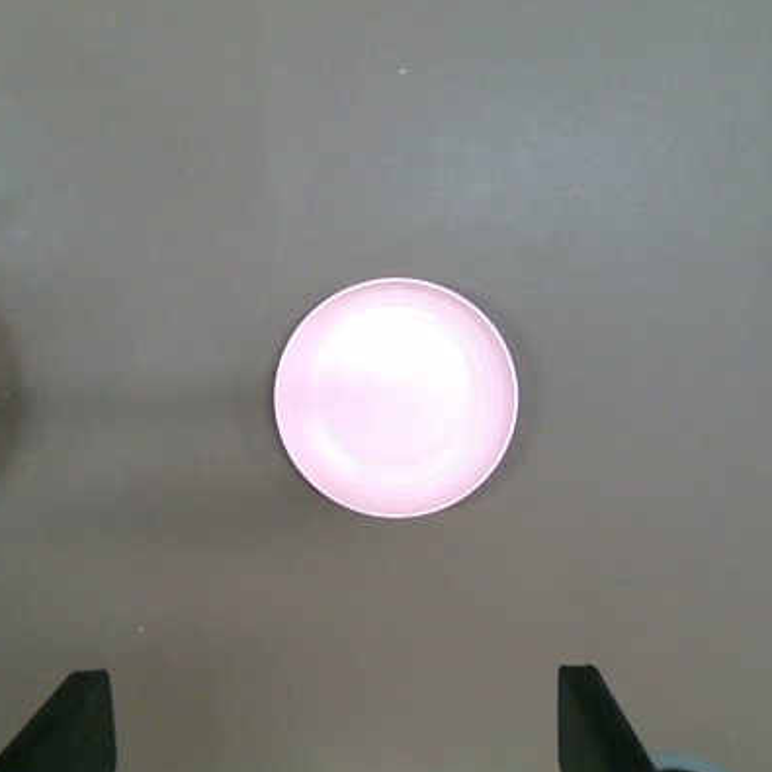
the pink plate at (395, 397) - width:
19.8 centimetres.
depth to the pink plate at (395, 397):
62.6 centimetres.
